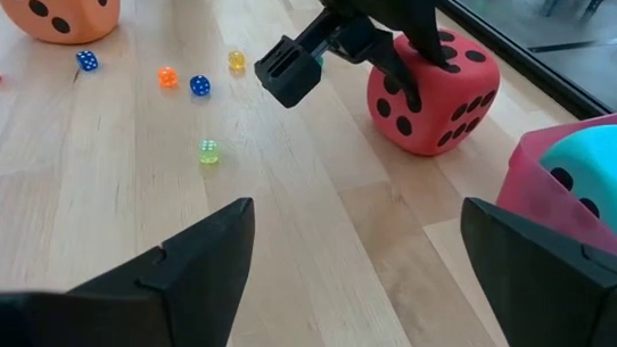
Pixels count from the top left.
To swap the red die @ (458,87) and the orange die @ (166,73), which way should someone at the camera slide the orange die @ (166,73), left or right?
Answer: Right.
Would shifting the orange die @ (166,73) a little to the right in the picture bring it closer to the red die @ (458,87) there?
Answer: Yes.
